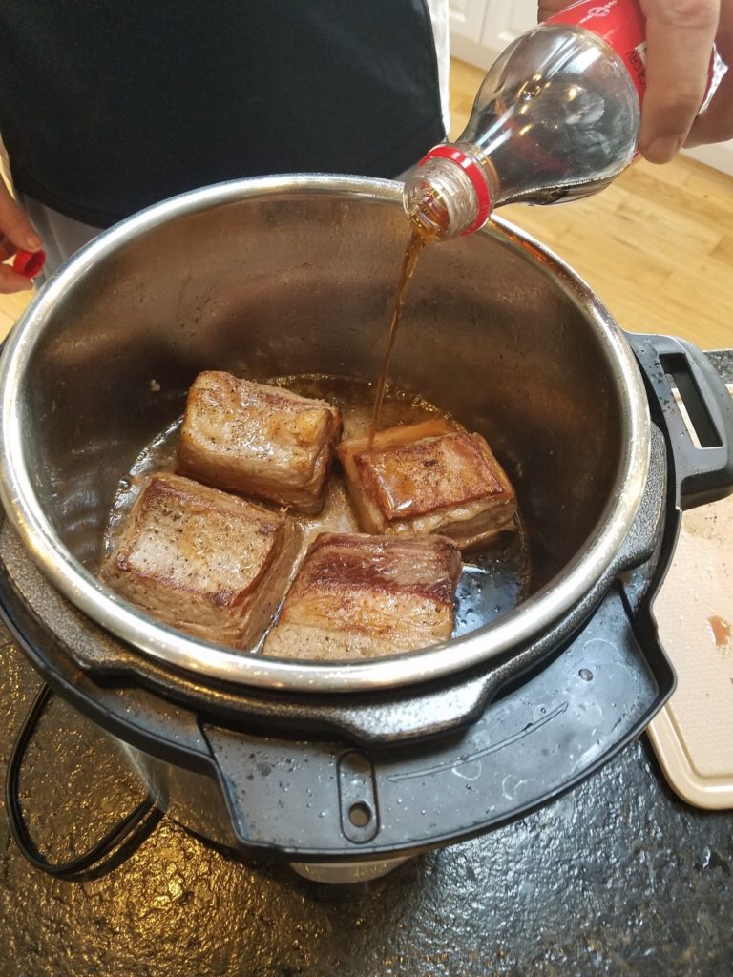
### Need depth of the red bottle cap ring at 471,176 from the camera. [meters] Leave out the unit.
0.326

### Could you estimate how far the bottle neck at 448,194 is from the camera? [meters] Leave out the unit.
0.324

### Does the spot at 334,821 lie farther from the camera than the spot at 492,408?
No

